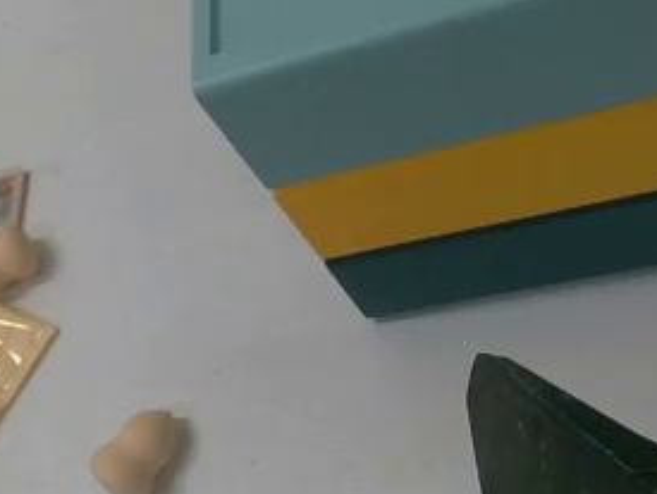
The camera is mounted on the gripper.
the sponge located at (132, 454) camera range	52.4 centimetres
which nearer point (412, 447) or point (158, 103)	point (412, 447)
distance from camera to point (639, 192)	44.4 centimetres
